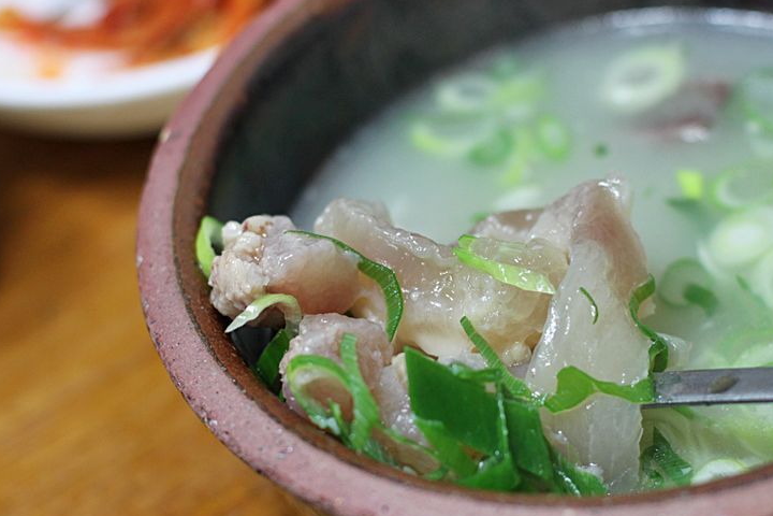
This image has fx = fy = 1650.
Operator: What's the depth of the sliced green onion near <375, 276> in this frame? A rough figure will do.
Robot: 29 cm.
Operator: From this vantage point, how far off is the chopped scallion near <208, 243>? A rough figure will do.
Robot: 31 cm.
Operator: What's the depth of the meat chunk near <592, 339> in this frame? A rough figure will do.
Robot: 28 cm.
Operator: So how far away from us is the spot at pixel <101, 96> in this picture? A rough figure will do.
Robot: 43 cm.
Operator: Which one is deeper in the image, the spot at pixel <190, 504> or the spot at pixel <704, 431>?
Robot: The spot at pixel <190, 504>.
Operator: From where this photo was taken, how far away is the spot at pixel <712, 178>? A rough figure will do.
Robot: 36 cm.
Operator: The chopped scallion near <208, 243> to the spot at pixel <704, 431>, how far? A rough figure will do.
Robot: 10 cm.
